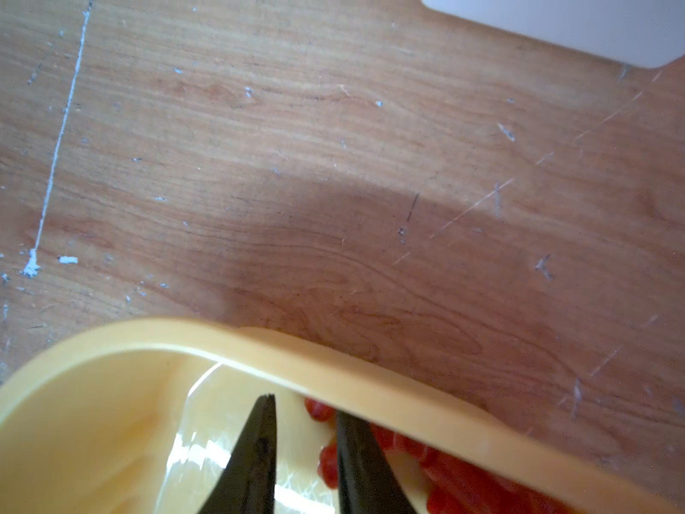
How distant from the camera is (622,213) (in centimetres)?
11.6

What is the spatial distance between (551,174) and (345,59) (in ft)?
0.307

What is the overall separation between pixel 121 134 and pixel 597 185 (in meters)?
0.203

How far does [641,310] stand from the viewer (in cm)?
11.3

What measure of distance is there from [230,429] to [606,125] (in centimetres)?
18.2

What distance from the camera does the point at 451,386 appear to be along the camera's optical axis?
0.369 feet

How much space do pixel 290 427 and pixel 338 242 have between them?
7.0cm

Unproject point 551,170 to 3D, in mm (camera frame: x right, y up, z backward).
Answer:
(79, 31, -118)

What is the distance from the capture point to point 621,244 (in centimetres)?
11.5

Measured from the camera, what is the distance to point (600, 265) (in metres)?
0.115

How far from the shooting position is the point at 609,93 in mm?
120

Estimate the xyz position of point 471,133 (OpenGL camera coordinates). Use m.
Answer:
(0.051, 0.046, -0.121)

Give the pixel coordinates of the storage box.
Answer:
(355,374)

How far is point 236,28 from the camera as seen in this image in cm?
12.9

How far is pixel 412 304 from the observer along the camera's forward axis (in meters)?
0.116
